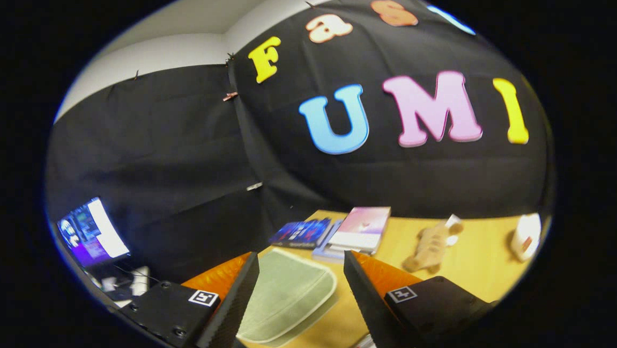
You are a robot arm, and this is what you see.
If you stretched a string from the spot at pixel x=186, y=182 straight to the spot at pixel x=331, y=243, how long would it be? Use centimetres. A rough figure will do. 87 cm
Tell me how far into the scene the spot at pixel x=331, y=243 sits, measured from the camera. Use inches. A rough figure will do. 20 in
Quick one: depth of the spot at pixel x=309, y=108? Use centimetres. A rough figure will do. 82 cm
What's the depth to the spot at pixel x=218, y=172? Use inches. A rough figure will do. 39 in
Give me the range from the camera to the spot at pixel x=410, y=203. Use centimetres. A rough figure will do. 67 cm
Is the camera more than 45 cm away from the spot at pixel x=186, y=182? yes
